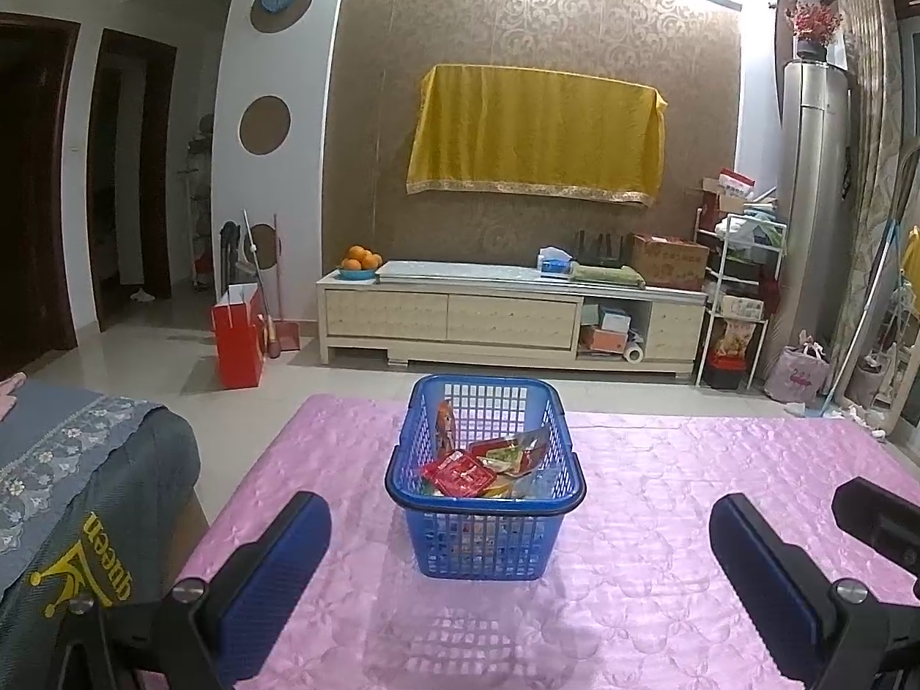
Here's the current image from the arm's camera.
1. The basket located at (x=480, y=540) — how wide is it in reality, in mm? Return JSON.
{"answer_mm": 182}
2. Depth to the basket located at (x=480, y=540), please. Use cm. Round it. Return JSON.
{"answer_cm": 39}
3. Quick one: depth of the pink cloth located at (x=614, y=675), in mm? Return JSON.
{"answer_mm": 323}
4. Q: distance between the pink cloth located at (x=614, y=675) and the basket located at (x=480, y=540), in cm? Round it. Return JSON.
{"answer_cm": 18}
